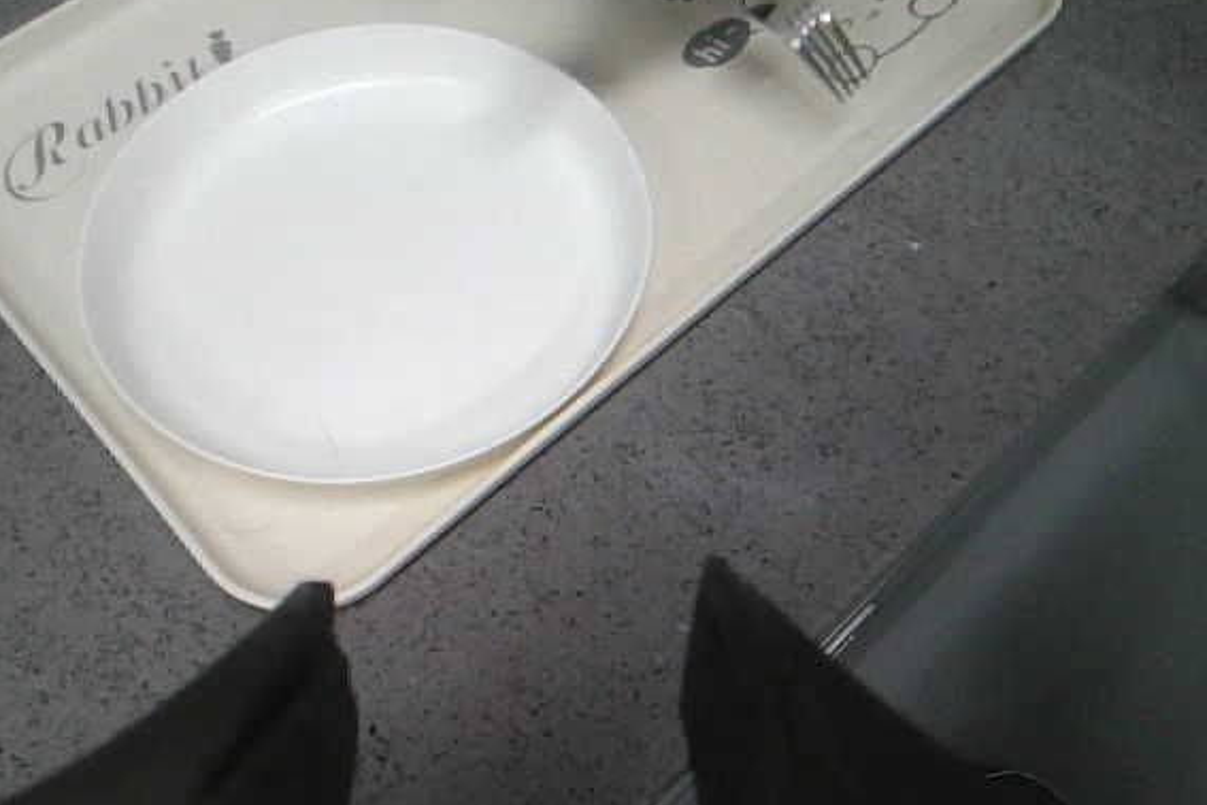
[INFO] depth reading for the plate (cm): 35.3
[INFO] the tray depth (cm): 36.9
[INFO] width (the plate) (cm): 18.3
[INFO] range the tray seen at (750, 150) to the plate seen at (367, 250) (cm): 13.9
